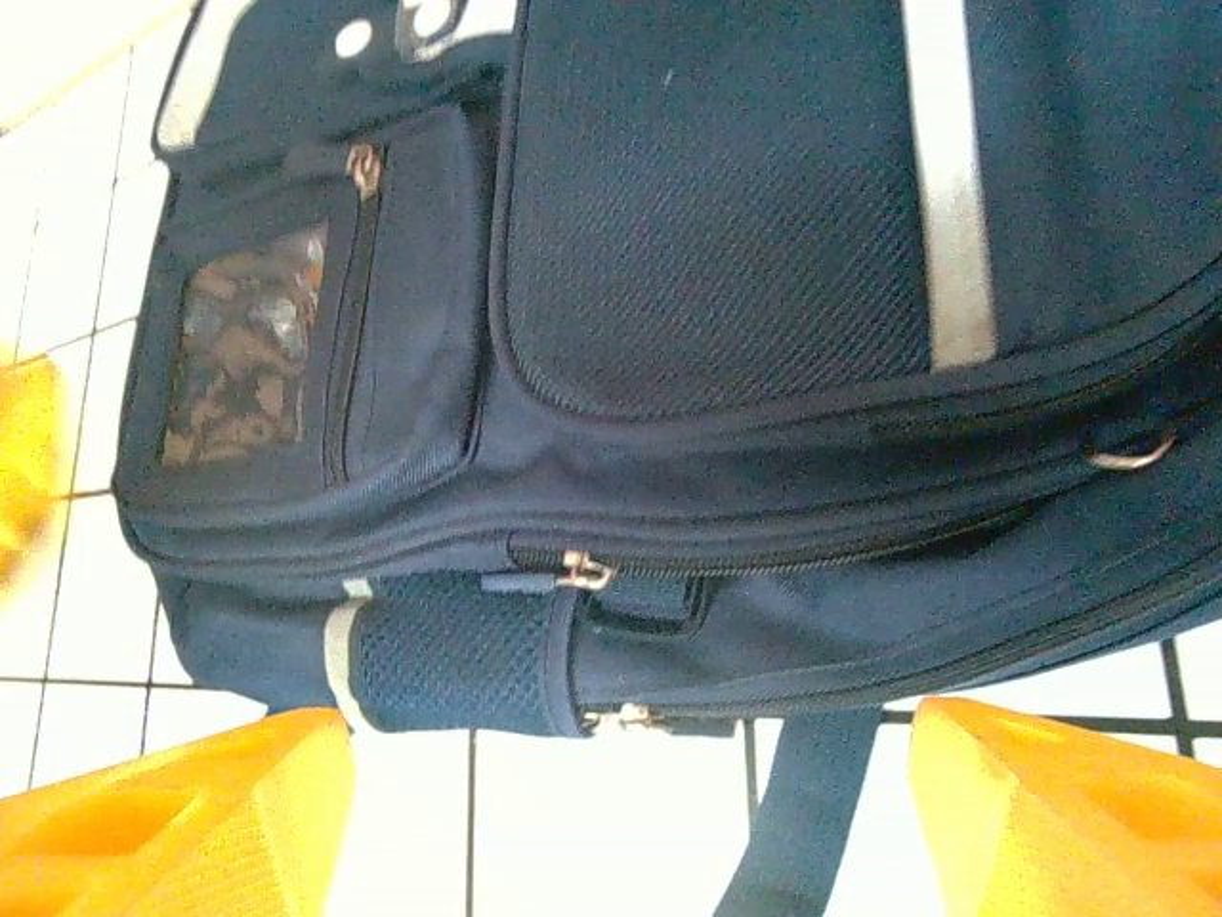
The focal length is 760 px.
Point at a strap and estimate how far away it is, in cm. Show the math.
Location: (799, 831)
Endpoints: (765, 800), (849, 831)
Apparent span = √((849 − 765)² + (831 − 800)²) = 90 px
Real span ≈ 2.3 cm
Depth = focal length × real span / apparent span = 760 × 2.3 / 90 = 19.4 cm
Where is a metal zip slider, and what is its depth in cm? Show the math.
Location: (587, 574)
Endpoints: (566, 568), (613, 575)
Apparent span = √((613 − 566)² + (575 − 568)²) = 48 px
Real span ≈ 1.2 cm
Depth = focal length × real span / apparent span = 760 × 1.2 / 48 = 19.0 cm
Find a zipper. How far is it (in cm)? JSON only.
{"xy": [363, 167], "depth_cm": 24.1}
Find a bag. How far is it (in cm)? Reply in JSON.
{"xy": [680, 363], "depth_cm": 15.3}
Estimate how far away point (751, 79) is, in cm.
16.5
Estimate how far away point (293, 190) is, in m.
0.265
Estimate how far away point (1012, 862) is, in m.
0.070
